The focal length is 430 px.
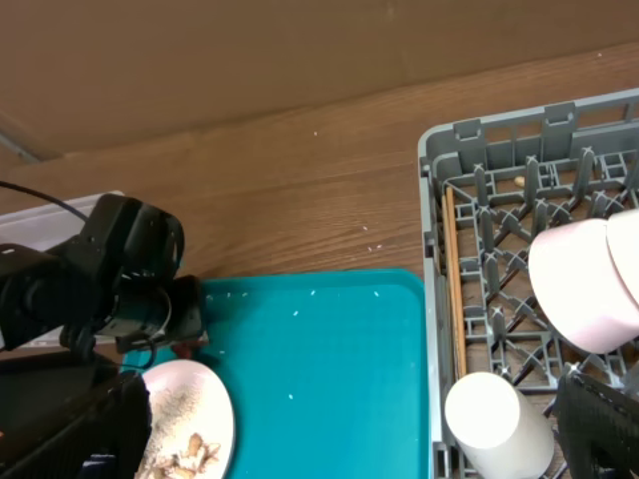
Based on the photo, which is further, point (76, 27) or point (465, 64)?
point (76, 27)

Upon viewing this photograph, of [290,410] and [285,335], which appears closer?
[290,410]

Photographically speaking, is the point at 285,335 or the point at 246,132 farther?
the point at 246,132

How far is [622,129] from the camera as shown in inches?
16.97

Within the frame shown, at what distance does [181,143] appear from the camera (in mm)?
825

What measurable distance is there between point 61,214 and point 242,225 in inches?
11.21

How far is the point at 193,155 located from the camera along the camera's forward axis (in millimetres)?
792

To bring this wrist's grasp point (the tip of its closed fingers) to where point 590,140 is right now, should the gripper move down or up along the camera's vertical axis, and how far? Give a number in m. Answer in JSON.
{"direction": "up", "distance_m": 0.143}

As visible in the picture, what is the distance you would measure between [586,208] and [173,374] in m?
0.531

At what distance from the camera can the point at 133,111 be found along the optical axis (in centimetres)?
81.6

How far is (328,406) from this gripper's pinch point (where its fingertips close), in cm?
40.7

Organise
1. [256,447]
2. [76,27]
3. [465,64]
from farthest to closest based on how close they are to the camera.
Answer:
[76,27] → [465,64] → [256,447]

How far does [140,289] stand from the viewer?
0.424m

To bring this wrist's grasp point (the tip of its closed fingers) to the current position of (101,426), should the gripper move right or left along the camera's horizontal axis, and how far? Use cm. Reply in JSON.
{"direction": "left", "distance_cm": 4.6}

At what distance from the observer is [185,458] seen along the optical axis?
0.493m

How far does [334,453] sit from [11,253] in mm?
343

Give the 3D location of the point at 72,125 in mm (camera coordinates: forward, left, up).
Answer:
(884, 485, 225)

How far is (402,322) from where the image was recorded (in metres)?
0.485

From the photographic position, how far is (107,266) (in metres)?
0.386

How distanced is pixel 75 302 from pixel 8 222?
0.481 m

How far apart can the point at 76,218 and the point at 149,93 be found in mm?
248

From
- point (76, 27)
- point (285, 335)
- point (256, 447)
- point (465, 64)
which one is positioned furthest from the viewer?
point (76, 27)

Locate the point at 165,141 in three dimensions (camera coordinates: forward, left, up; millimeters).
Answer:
(846, 291, 187)

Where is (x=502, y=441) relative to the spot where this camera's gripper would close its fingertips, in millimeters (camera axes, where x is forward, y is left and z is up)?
(202, -123, -109)

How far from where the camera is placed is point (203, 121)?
2.664 feet

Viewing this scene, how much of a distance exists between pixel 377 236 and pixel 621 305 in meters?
0.295

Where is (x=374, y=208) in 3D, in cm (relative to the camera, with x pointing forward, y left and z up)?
(58.1, -7.6, 4.2)
